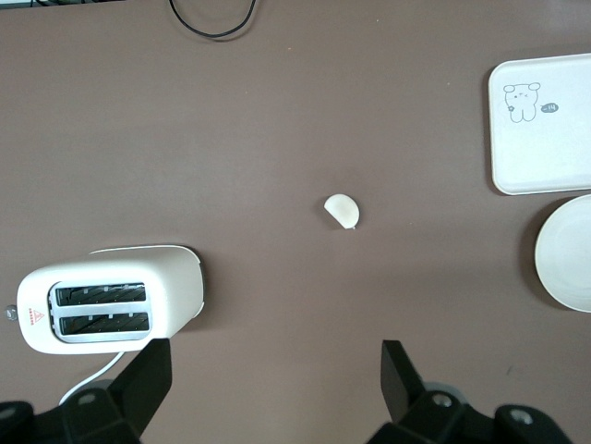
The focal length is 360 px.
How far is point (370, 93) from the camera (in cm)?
61.4
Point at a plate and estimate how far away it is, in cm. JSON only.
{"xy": [563, 245], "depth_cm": 61.4}
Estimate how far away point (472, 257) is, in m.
0.624
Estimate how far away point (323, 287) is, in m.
0.639
